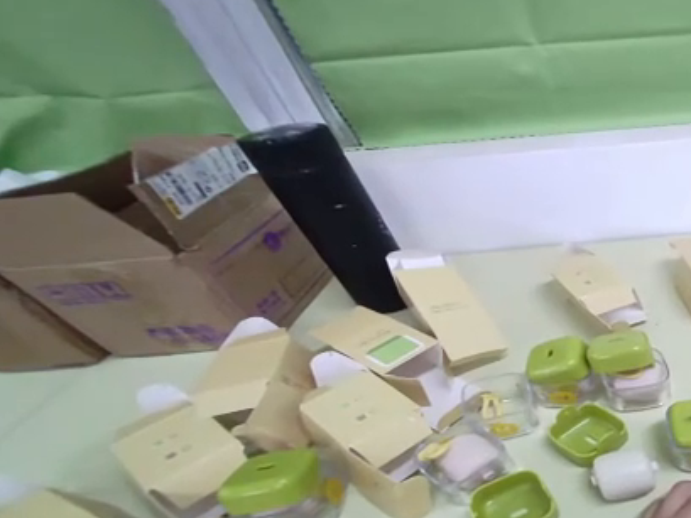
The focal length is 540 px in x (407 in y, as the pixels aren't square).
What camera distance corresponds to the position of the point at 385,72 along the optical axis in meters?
0.635

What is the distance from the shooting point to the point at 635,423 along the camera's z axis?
32.1cm

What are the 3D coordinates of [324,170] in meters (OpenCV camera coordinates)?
(-0.013, -0.090, 0.492)

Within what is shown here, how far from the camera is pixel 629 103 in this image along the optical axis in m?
0.567

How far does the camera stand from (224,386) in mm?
467

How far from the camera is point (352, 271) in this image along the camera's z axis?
536 mm

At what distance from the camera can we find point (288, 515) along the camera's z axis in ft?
1.140

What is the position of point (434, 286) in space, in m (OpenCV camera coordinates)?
(0.066, 0.030, 0.477)

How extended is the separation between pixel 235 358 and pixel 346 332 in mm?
78

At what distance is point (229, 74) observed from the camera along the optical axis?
661 millimetres

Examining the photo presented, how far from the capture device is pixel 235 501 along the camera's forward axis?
1.167 ft

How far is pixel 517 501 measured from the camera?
1.021ft

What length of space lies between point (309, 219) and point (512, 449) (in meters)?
0.294

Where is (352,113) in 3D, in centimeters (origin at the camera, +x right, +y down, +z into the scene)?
(1.1, -21.3, 69.4)
